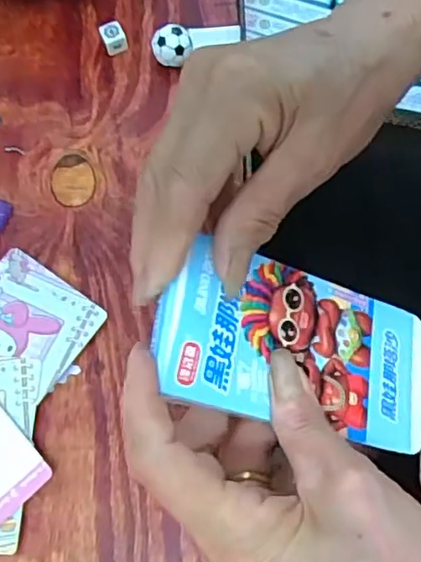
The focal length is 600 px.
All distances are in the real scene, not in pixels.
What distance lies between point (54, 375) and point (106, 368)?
25mm

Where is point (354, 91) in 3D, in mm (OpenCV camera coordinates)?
(53, -69, 218)

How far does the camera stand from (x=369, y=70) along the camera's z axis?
0.221 meters

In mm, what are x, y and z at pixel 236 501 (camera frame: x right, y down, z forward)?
(8, 70, 189)

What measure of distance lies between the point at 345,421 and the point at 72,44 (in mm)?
258

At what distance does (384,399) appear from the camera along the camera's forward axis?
0.254 m

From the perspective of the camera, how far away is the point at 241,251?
228 millimetres

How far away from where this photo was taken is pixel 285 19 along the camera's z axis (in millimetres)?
475

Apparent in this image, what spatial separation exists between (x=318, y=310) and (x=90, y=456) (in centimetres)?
12.9

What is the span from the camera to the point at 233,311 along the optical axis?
9.29 inches

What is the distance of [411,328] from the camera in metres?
0.273

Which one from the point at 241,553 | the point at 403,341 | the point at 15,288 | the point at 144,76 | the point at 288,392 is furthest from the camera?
the point at 144,76

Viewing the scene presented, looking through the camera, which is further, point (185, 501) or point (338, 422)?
point (338, 422)

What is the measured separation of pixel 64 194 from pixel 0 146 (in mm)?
46

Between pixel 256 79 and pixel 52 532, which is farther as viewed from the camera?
pixel 52 532

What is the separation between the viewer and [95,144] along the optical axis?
1.094ft

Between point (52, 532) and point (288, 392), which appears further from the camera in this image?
point (52, 532)

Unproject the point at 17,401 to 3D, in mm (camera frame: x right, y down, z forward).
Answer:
(-92, 57, 287)

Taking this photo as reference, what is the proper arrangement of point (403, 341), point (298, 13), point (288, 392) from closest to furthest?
point (288, 392) < point (403, 341) < point (298, 13)

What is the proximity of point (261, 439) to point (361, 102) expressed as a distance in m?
0.140

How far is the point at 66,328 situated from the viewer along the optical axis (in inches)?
11.76

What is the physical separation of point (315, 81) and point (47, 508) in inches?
8.69

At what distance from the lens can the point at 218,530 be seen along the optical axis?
185 millimetres
